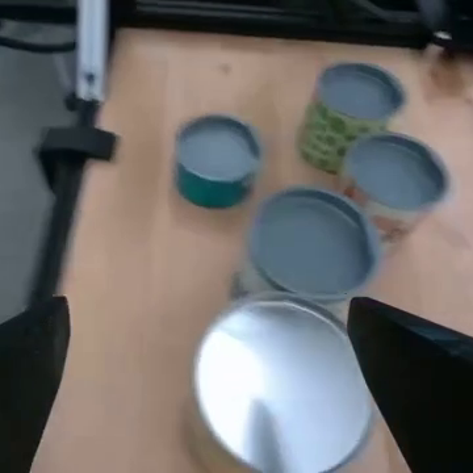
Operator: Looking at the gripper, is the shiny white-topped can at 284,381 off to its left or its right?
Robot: right
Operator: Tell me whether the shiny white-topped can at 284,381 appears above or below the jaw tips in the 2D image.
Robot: below
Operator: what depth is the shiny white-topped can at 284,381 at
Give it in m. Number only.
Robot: 0.157
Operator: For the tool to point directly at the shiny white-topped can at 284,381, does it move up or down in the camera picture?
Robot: down
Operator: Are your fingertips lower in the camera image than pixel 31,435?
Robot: no
